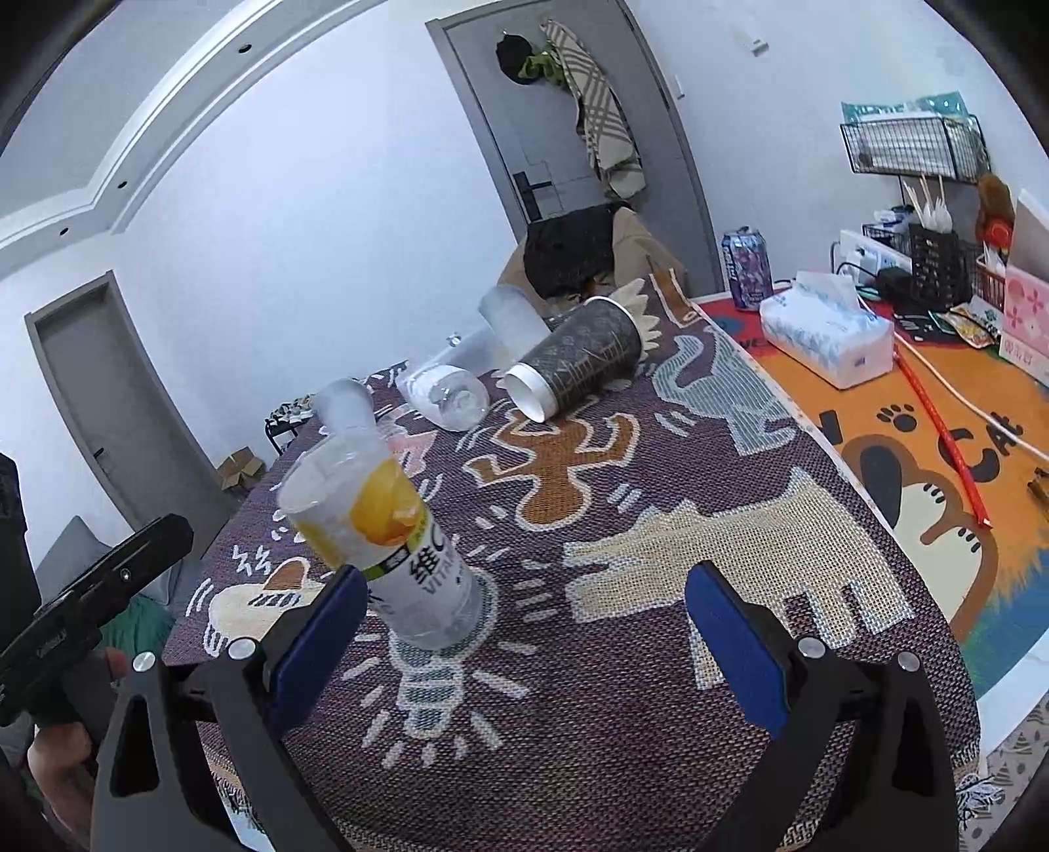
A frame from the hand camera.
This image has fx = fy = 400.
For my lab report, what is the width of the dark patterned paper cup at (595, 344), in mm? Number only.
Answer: 73
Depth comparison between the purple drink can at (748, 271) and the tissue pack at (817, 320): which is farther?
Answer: purple drink can
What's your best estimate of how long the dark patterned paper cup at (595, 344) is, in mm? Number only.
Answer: 155
